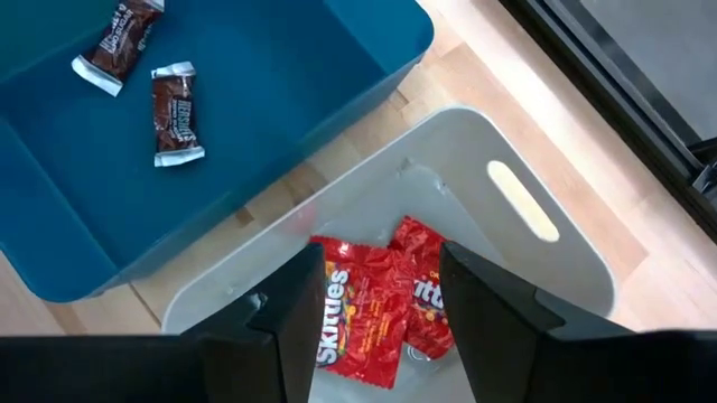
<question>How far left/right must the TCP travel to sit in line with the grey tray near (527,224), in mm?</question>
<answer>91 to the right</answer>
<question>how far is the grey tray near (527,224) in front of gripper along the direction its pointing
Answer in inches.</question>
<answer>4</answer>
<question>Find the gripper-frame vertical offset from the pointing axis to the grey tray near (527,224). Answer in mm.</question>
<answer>35 down</answer>
